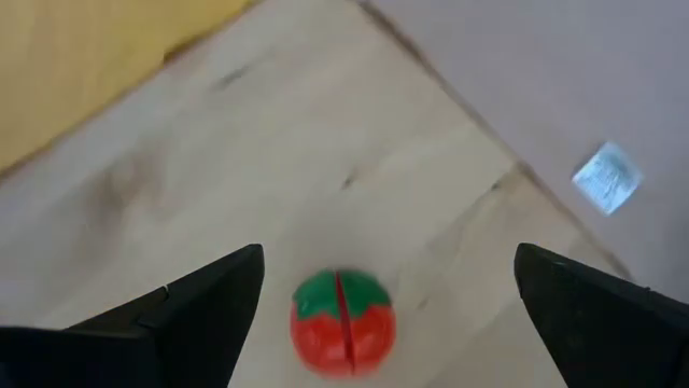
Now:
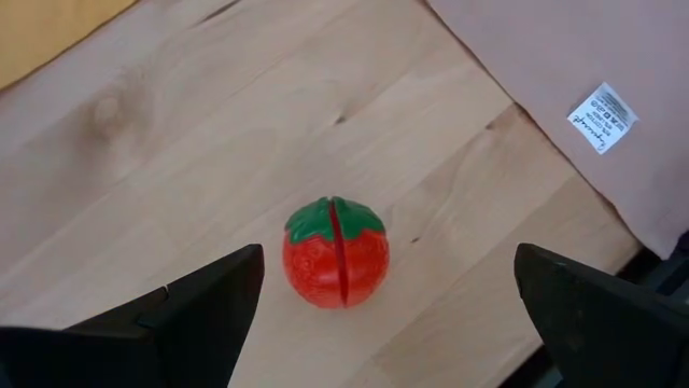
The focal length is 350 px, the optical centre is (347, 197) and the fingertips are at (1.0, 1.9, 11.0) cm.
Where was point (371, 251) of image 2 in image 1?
[377, 328]
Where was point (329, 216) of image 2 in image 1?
[336, 292]
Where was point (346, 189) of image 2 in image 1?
[352, 253]
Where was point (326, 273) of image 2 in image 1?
[333, 348]
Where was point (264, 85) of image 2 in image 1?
[272, 150]
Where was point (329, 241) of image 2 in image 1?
[335, 318]
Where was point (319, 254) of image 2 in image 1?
[325, 330]
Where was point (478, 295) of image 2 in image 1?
[488, 360]
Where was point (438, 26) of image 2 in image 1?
[441, 90]
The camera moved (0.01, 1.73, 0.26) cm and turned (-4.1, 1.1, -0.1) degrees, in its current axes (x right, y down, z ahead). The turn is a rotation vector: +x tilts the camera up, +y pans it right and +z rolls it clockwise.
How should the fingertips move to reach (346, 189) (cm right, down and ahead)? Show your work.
Same point in image 1: (352, 253)
Lens distortion: small
With the camera's turn undone = (352, 253) rotated by (4.1, -1.1, 0.1) degrees = (345, 228)
Shift in y = 228 - 189 = 39 px
Pixels from centre = 228 - 197 = 31 px
Depth = (focal length × move down - pixels from centre × move ahead) / shift = (350 × 1.73 - 31 × 0.26) / 39 = (605.5 - 8.06) / 39 = 597.44 / 39 = 15.3 cm
Right of the camera = (x - centre x) × depth / focal length = (346 - 347) × 15.3 / 350 = 0.0 cm
Down from the camera = (y - centre y) × depth / focal length = (189 - 197) × 15.3 / 350 = -0.3 cm
From the fingertips = (right, down, depth) - fingertips = (0.0, -0.3, 15.3) - (1.0, 1.9, 11.0) = (-1.0, -2.2, 4.3) cm
Between the fingers? no
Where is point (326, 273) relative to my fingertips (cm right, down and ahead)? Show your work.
Same point in image 1: (333, 348)
Lens distortion: small
With the camera's turn undone = (333, 348) rotated by (4.1, -1.1, 0.1) degrees = (327, 319)
Shift in y = 319 - 273 = 46 px
Pixels from centre = 319 - 197 = 122 px
Depth = (focal length × move down - pixels from centre × move ahead) / shift = (350 × 1.73 - 122 × 0.26) / 46 = (605.5 - 31.72) / 46 = 573.78 / 46 = 12.5 cm
Right of the camera = (x - centre x) × depth / focal length = (326 - 347) × 12.5 / 350 = -0.8 cm
Down from the camera = (y - centre y) × depth / focal length = (273 - 197) × 12.5 / 350 = 2.7 cm
From the fingertips = (right, down, depth) - fingertips = (-0.8, 2.7, 12.5) - (1.0, 1.9, 11.0) = (-1.8, 0.8, 1.5) cm
Between the fingers? maybe
